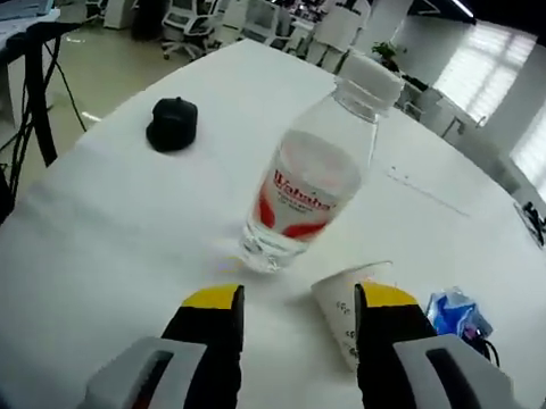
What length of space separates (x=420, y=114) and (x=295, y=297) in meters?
3.214

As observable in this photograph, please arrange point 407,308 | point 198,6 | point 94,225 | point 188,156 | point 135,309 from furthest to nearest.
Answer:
1. point 198,6
2. point 188,156
3. point 94,225
4. point 135,309
5. point 407,308

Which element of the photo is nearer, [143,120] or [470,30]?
[143,120]

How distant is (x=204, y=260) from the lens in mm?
193

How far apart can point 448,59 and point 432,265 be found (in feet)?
16.697

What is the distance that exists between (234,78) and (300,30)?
2.527m

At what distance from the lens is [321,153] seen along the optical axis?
11.6cm

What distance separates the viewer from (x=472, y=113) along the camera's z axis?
8.081 feet

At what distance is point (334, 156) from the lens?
115mm

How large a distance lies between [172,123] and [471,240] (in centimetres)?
58.1

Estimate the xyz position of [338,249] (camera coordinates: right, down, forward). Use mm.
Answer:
(70, 50, 253)

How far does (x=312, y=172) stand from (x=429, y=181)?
1.663 feet

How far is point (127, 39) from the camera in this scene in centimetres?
216.1

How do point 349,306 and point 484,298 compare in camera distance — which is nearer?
point 349,306

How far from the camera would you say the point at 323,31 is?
2.019 metres

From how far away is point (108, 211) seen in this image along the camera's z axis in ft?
0.596

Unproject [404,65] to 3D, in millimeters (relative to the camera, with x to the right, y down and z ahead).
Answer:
(3124, -3331, 4450)

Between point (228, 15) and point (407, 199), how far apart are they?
4.551 meters

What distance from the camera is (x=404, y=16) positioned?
3.784m

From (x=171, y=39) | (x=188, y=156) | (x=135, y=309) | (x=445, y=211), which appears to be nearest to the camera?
(x=135, y=309)

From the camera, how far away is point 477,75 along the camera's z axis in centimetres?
237.2

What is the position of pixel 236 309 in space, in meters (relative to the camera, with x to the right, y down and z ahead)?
(-0.016, 0.044, 0.092)

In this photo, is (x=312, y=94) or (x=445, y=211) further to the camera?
(x=312, y=94)
